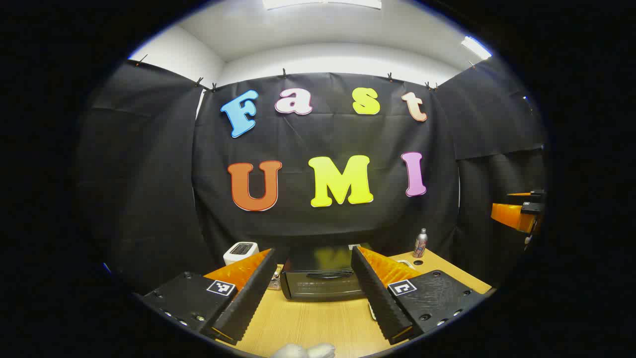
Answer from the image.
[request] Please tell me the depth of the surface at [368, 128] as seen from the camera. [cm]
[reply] 81.2
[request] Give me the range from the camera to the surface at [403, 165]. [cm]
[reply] 79.9
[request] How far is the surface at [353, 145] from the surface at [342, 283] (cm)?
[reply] 72.0
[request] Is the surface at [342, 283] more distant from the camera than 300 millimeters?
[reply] Yep.
